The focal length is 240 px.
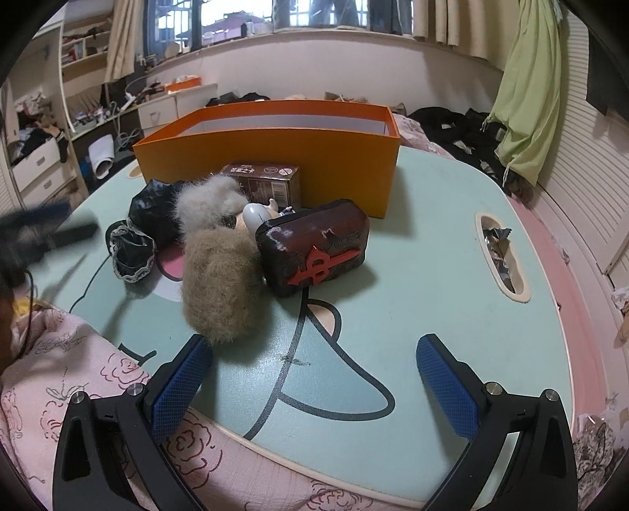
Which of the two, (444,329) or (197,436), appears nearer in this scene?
(197,436)

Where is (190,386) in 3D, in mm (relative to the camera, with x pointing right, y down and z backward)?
(-54, 51, -83)

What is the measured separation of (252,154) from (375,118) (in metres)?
0.150

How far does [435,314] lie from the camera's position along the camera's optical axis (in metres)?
0.133

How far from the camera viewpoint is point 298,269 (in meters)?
0.124

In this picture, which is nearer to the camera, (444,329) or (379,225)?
(444,329)

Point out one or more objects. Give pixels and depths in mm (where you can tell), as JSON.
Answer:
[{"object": "brown fur pouch", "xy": [220, 283], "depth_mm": 102}, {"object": "mint-green counter", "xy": [432, 243]}, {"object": "orange box", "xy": [275, 153], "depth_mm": 156}]

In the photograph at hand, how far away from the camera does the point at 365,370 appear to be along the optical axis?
0.371 feet

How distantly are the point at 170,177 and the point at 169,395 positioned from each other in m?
0.194

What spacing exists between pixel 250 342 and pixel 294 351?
25 mm

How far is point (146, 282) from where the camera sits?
14.7 centimetres

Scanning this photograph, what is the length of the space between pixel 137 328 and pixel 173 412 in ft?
0.282

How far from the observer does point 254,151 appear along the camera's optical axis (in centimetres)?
15.6

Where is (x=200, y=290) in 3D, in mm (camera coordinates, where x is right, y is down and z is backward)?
(-53, 10, -101)

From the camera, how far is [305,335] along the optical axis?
0.127m

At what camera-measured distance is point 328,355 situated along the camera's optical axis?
0.119 meters

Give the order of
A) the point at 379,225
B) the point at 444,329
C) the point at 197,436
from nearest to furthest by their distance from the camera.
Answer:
the point at 197,436 → the point at 444,329 → the point at 379,225

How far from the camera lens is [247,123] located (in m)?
0.249
